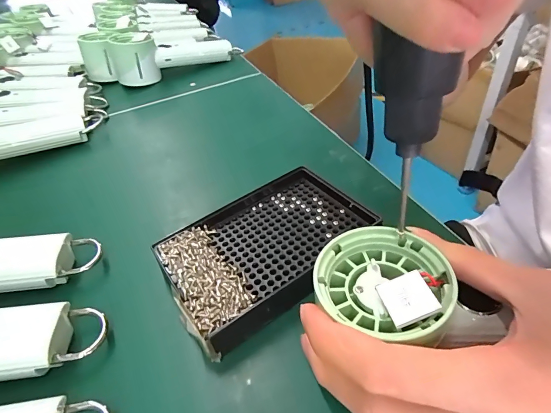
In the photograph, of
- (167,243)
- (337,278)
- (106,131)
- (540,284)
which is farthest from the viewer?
(106,131)

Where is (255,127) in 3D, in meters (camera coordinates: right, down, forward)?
(-0.023, -0.093, 0.409)

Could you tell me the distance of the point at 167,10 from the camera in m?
0.74

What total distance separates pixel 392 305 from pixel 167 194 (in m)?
0.24

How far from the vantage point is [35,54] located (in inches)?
23.03

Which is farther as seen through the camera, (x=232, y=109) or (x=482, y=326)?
(x=232, y=109)

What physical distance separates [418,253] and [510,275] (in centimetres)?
4.0

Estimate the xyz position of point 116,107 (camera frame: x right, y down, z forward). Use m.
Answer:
(-0.219, -0.137, 0.482)

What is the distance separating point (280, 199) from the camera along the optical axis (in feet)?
0.92

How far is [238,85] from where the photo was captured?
0.49 meters

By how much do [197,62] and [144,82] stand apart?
88mm

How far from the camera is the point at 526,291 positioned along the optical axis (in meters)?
0.14

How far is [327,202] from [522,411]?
0.18 metres

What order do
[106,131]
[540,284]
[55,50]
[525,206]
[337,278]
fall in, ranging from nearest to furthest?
1. [540,284]
2. [337,278]
3. [525,206]
4. [106,131]
5. [55,50]

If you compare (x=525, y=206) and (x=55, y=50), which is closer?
(x=525, y=206)

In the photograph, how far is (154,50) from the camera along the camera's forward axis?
1.675 ft

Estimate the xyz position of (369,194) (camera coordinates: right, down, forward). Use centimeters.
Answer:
(8.0, -1.1, 29.6)

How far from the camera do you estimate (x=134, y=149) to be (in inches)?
15.77

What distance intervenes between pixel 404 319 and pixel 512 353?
38 mm

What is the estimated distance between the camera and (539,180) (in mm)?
266

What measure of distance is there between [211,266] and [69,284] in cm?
11.2

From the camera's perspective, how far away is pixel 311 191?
0.28 meters

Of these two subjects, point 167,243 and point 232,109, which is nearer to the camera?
point 167,243
